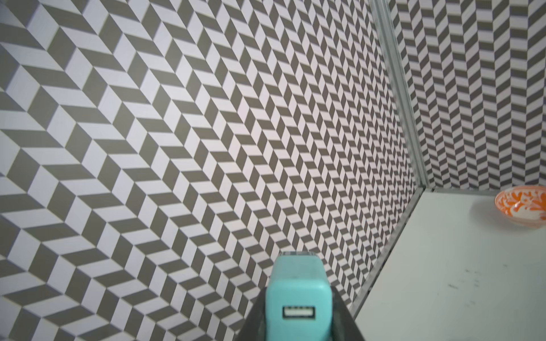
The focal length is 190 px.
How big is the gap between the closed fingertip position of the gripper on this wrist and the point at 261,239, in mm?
270

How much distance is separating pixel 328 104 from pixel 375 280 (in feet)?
1.548

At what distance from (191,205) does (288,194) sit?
17.6 cm

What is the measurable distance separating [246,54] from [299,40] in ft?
0.413

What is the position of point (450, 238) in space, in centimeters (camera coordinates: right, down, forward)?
(44.4, 14.1, 53.4)

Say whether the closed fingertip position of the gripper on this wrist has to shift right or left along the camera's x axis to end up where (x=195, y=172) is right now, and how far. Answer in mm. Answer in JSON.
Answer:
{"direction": "left", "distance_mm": 140}

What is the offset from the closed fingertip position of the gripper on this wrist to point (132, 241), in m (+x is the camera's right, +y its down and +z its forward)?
(-0.202, 0.019, 0.149)

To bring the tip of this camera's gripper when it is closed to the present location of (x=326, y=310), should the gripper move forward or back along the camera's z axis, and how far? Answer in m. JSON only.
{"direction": "back", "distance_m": 0.022}

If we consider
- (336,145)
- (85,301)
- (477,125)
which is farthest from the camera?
(477,125)

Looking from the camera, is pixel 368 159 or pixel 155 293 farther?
pixel 368 159

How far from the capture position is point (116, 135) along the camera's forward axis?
229mm

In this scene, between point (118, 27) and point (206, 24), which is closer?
point (118, 27)

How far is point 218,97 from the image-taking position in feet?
0.967

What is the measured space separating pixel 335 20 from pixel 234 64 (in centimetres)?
27.7

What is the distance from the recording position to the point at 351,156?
1.618ft

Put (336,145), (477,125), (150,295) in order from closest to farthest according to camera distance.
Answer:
(150,295), (336,145), (477,125)

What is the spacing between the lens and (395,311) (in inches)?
18.30

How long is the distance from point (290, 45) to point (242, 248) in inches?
14.36

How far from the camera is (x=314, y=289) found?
0.074 metres

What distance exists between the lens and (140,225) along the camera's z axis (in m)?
0.248

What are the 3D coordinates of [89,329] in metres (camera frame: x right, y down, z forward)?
(-0.237, 0.160, 0.225)

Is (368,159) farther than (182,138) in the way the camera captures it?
Yes

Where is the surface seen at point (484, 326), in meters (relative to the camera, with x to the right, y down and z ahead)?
(0.379, 0.261, 0.371)

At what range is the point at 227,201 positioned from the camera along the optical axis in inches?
12.34

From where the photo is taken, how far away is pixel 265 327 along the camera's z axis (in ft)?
0.242

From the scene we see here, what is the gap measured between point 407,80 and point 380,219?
402mm

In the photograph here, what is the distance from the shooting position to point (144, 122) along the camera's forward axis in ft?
0.800
